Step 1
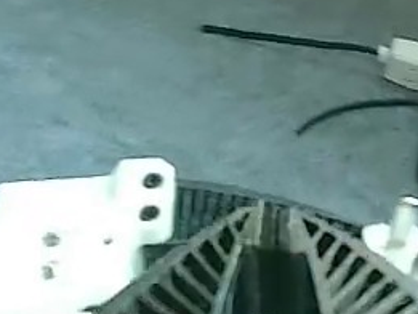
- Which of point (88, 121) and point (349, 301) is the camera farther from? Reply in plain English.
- Looks like point (88, 121).
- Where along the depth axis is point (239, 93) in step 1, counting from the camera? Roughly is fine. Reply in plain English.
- I'd estimate 517 mm.
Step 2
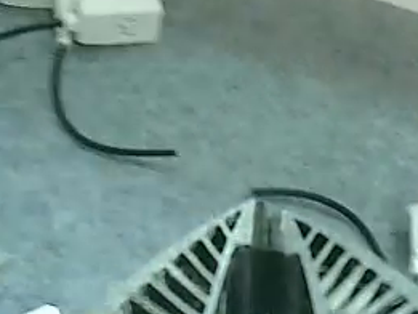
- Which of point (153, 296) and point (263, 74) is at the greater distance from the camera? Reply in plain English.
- I'd go with point (263, 74).
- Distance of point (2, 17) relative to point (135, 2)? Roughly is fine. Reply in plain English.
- Straight line: 90 mm.
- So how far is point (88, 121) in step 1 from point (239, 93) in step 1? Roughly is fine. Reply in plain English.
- Close to 103 mm.
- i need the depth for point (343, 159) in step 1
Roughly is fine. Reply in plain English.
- Point (343, 159) in step 1 sits about 472 mm away.
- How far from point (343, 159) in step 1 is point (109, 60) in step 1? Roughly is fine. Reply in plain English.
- Roughly 188 mm in a straight line.
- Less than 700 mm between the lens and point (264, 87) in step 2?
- yes
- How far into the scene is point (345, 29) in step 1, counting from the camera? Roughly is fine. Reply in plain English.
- 578 mm, roughly.
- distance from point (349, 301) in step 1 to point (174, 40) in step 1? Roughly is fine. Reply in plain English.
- approx 470 mm
